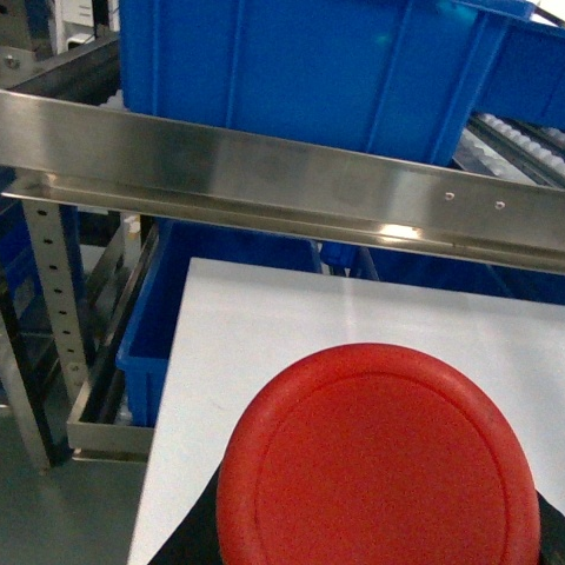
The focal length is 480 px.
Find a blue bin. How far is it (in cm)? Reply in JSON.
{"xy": [307, 70], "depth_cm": 41.2}
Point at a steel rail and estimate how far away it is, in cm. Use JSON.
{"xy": [307, 190], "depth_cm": 46.3}
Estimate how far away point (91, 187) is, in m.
0.463
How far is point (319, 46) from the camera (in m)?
0.400
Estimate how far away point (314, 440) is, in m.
0.067
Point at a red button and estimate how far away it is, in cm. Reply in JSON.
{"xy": [376, 465], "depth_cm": 6.7}
